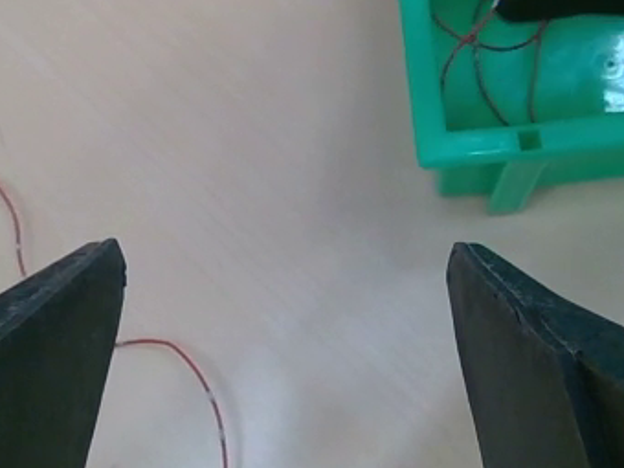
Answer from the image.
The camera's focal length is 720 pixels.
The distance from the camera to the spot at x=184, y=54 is 334 mm.
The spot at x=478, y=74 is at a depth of 310 mm.
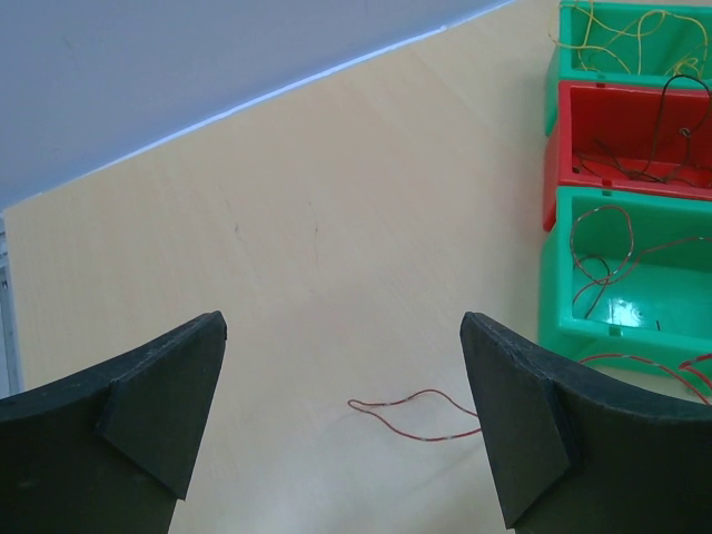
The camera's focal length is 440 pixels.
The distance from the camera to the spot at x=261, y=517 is 307 mm.
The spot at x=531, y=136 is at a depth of 458 mm.
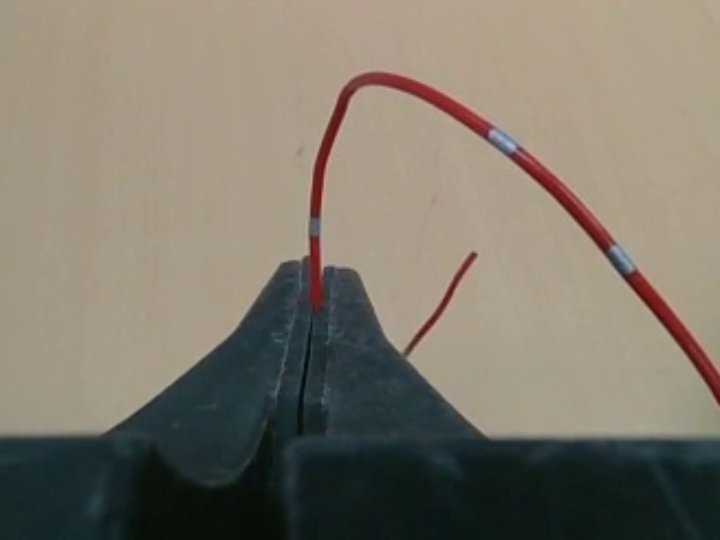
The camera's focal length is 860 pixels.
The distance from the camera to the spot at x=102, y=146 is 475 mm.
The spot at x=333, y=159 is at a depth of 478 mm.
